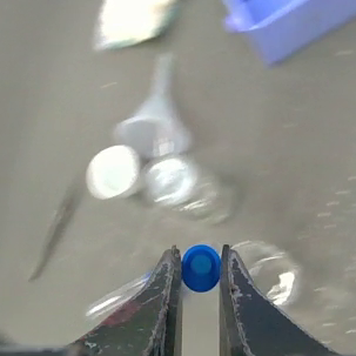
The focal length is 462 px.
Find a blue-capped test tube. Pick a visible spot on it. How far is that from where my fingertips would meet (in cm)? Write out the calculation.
Where the fingertips would meet: pixel (204, 259), depth ≈ 14.9 cm
Blue-capped test tube: pixel (201, 267), depth ≈ 13.0 cm
Forward = object depth - fingertip depth = 13.0 - 14.9 = -1.9 cm
Right of the fingertips ≈ 0.0 cm
Down from the fingertips ≈ 0.0 cm
Total distance = sqrt(forward^2 + right^2 + down^2) = sqrt((-1.9)^2 + 0.0^2 + 0.0^2) = 1.9 cm
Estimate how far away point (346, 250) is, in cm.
36.9
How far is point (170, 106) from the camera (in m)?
0.450
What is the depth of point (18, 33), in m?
0.542
